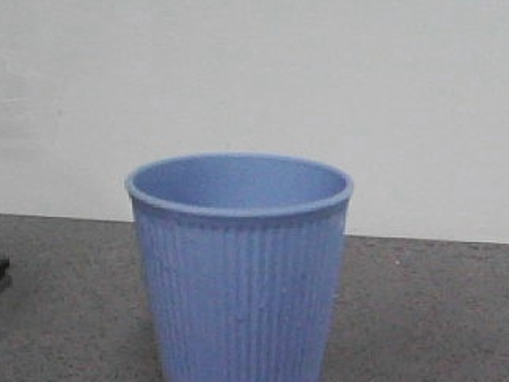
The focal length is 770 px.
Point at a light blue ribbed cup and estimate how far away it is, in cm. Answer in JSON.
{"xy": [238, 230], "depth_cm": 24.1}
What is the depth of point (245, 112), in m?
0.54
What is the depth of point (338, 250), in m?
0.27
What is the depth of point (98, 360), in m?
0.37
